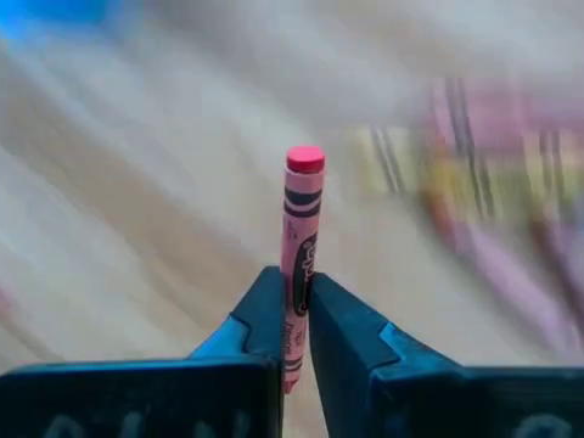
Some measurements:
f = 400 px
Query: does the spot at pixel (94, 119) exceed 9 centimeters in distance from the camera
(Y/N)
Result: Y
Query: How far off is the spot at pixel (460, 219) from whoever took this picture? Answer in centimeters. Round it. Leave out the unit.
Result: 17
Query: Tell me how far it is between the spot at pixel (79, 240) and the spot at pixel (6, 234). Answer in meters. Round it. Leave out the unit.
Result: 0.04
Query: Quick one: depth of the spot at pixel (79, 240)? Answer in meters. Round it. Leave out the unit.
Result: 0.20
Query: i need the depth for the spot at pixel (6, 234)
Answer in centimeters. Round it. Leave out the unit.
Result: 20
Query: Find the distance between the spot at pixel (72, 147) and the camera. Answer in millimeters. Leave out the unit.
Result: 192
